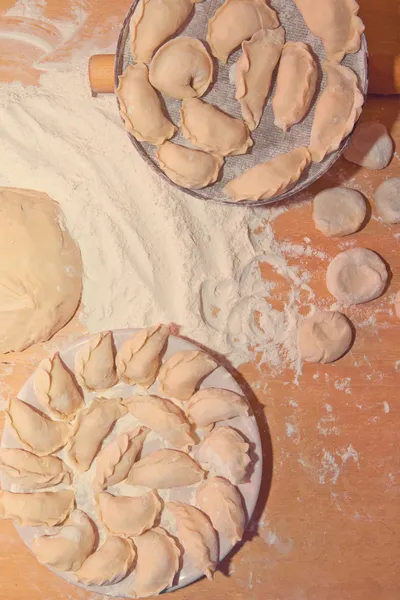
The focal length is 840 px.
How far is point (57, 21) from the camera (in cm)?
85.2
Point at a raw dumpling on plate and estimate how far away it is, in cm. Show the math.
Pixel: (67, 544)
Edges: (40, 562), (92, 524)
Apparent span = sqrt((92 - 40)^2 + (562 - 524)^2) = 64 px
True span ≈ 6.0 cm
Distance = focal length * true span / apparent span = 840 * 6.0 / 64 = 78.8 cm
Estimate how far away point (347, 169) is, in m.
0.854
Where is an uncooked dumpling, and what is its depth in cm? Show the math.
Pixel: (257, 72)
Edges: (250, 130), (268, 29)
Apparent span = sqrt((268 - 250)^2 + (130 - 29)^2) = 103 px
True span ≈ 9.0 cm
Distance = focal length * true span / apparent span = 840 * 9.0 / 103 = 73.4 cm
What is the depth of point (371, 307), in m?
0.856
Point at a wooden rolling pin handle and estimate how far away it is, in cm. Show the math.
Pixel: (101, 73)
Edges: (101, 93), (102, 54)
Apparent span = sqrt((102 - 101)^2 + (93 - 54)^2) = 39 px
True span ≈ 3.6 cm
Distance = focal length * true span / apparent span = 840 * 3.6 / 39 = 77.5 cm
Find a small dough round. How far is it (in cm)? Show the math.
Pixel: (356, 276)
Edges: (326, 284), (385, 267)
Apparent span = sqrt((385 - 326)^2 + (284 - 267)^2) = 61 px
True span ≈ 6.2 cm
Distance = focal length * true span / apparent span = 840 * 6.2 / 61 = 85.4 cm
